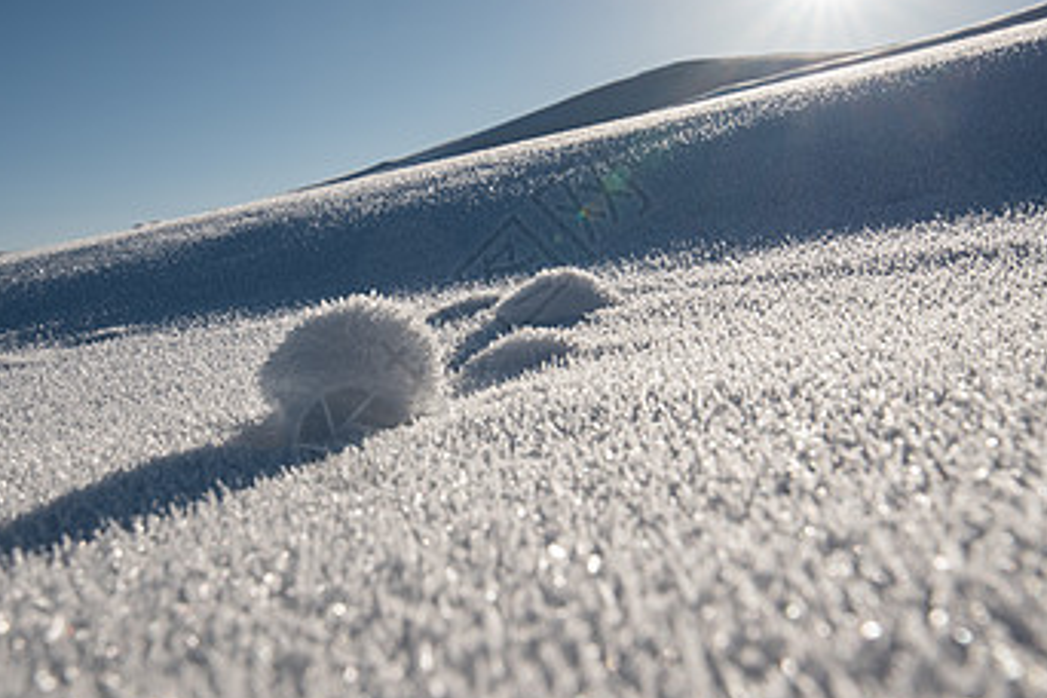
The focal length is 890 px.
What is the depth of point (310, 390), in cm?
44.7
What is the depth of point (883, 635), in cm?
21.3
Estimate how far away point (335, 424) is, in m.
0.45
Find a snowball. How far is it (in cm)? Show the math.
Pixel: (350, 371)
Edges: (270, 399), (436, 344)
Span in the image = √((436 − 270)² + (399 − 344)²) = 175 px
Physical span ≈ 9.0 cm
Distance from the camera = focal length × physical span / span in the image = 890 × 9.0 / 175 = 45.8 cm
